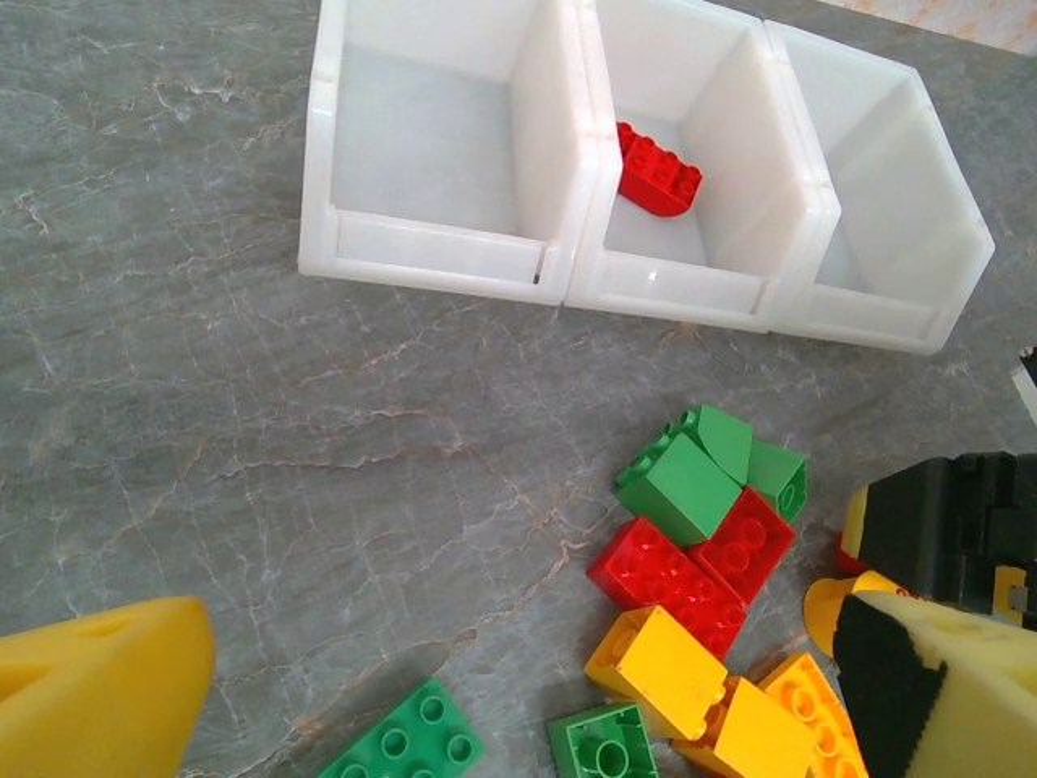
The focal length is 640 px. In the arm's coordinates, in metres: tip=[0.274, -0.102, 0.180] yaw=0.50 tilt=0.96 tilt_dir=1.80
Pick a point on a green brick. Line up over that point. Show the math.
Green brick: at (423, 741)
Where the gripper would land: (363, 673)
Error right in the image ≈ 0.020 m
Error up in the image ≈ -0.022 m
Image right, in the arm's axes = (cos(yaw), sin(yaw)) = (cos(0.50), sin(0.50)) = (0.878, 0.479)
Image up, in the arm's axes = (-sin(yaw), cos(yaw)) = (-0.479, 0.878)
Move = error right × image right + error up × image up = 0.020 × (0.878, 0.479) + (-0.022) × (-0.479, 0.878) = (0.028, -0.010) m
New position = tip + move = (0.274, -0.102) + (0.028, -0.010) = (0.302, -0.112) m
Distance to move = √(0.028² + (-0.010)²) = 0.030 m
Lined up already (within 0.02 m)? 0.030 ≥ 0.02, so no
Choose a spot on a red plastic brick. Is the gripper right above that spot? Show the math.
Red plastic brick: at (665, 185)
Where the gripper would land: (363, 673)
Error right in the image ≈ 0.141 m
Error up in the image ≈ 0.259 m
Image right, in the arm's axes = (cos(yaw), sin(yaw)) = (cos(0.50), sin(0.50)) = (0.878, 0.479)
Image up, in the arm's axes = (-sin(yaw), cos(yaw)) = (-0.479, 0.878)
Move = error right × image right + error up × image up = 0.141 × (0.878, 0.479) + 0.259 × (-0.479, 0.878) = (0.000, 0.295) m
New position = tip + move = (0.274, -0.102) + (0.000, 0.295) = (0.274, 0.193) m
Distance to move = √(0.000² + 0.295²) = 0.295 m
Lined up (within 0.02 m)? 0.295 ≥ 0.02, so no
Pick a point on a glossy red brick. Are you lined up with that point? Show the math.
Glossy red brick: at (642, 571)
Where the gripper would land: (363, 673)
Error right in the image ≈ 0.108 m
Error up in the image ≈ 0.040 m
Image right, in the arm's axes = (cos(yaw), sin(yaw)) = (cos(0.50), sin(0.50)) = (0.878, 0.479)
Image up, in the arm's axes = (-sin(yaw), cos(yaw)) = (-0.479, 0.878)
Move = error right × image right + error up × image up = 0.108 × (0.878, 0.479) + 0.040 × (-0.479, 0.878) = (0.076, 0.087) m
New position = tip + move = (0.274, -0.102) + (0.076, 0.087) = (0.350, -0.015) m
Distance to move = √(0.076² + 0.087²) = 0.116 m
Lined up (within 0.02 m)? 0.116 ≥ 0.02, so no
